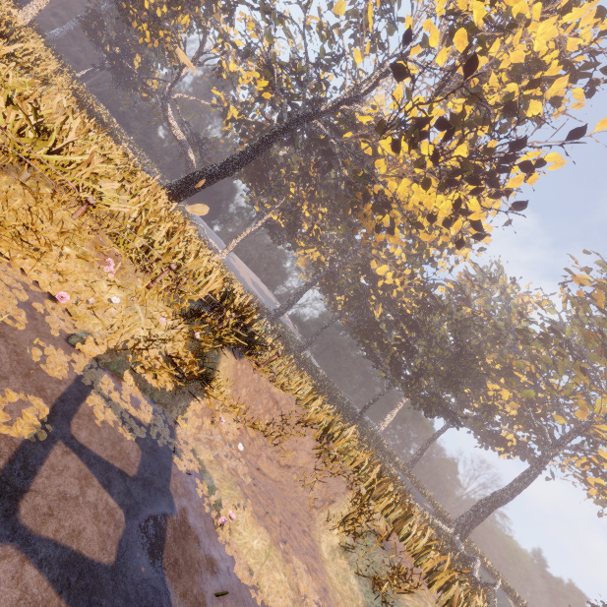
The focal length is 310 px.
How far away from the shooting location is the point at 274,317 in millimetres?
42795

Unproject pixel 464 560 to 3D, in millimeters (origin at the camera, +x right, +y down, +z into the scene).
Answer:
(12671, 20182, 24972)

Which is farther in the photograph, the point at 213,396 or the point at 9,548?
the point at 213,396

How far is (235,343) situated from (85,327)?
13.5 feet

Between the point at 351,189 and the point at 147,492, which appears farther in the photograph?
the point at 351,189

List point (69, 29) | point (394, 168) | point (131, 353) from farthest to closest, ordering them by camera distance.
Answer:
point (69, 29), point (394, 168), point (131, 353)

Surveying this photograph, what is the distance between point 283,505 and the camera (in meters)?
7.71

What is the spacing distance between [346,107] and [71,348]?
2126cm

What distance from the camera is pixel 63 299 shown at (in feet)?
17.3

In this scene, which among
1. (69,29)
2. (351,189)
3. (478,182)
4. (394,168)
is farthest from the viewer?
(69,29)

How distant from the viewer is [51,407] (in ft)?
12.5

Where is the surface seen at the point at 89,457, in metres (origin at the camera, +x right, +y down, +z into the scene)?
(-2.61, 1.87, 3.79)

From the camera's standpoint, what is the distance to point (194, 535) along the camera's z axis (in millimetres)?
4526

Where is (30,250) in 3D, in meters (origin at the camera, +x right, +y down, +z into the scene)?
(-4.69, -0.91, 5.34)

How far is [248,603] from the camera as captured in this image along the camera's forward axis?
15.0ft

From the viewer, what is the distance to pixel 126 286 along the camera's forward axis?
689cm

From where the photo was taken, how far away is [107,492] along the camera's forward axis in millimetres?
3686

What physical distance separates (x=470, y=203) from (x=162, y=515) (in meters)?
19.2

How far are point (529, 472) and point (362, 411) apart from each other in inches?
652

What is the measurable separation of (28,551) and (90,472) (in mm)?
1112

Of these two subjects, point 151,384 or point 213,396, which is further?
point 213,396

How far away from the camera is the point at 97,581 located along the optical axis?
2.90 m

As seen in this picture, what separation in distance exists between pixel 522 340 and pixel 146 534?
3704 centimetres
